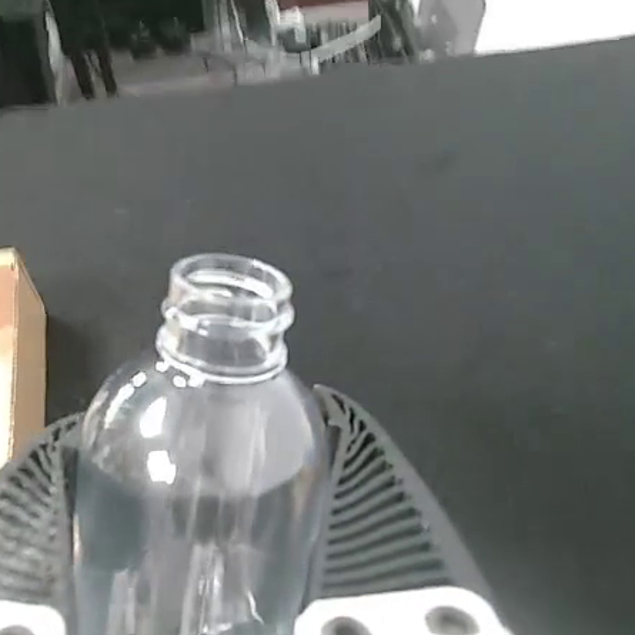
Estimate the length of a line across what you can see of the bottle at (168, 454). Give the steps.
Real size ≈ 4.3 cm
Edge pixels: (78, 453), (326, 458)
Apparent size = √((326 - 78)² + (458 - 453)²) = 248 px
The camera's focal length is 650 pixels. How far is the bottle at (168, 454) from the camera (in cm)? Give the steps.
Depth = focal length × real size / apparent size = 650 × 4.3 / 248 = 11.3 cm
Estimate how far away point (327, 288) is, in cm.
33.4
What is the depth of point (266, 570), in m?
0.11
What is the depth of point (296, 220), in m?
0.36
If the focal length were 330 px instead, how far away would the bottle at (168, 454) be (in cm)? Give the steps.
Depth = focal length × real size / apparent size = 330 × 4.3 / 248 = 5.7 cm
